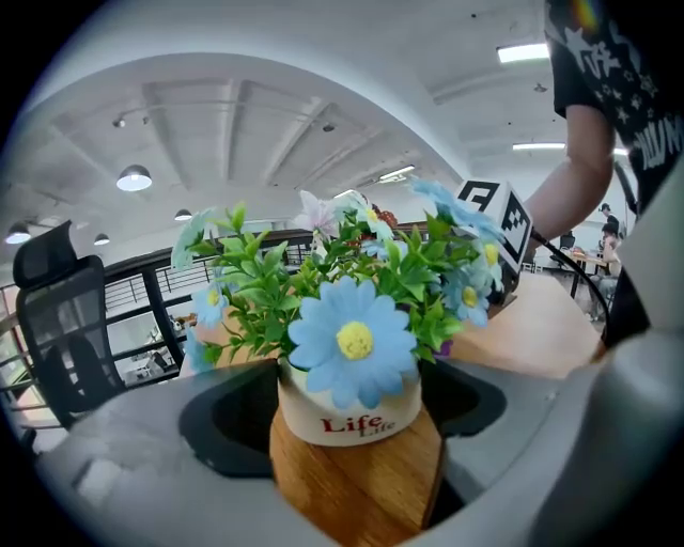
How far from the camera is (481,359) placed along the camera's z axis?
15.5 cm
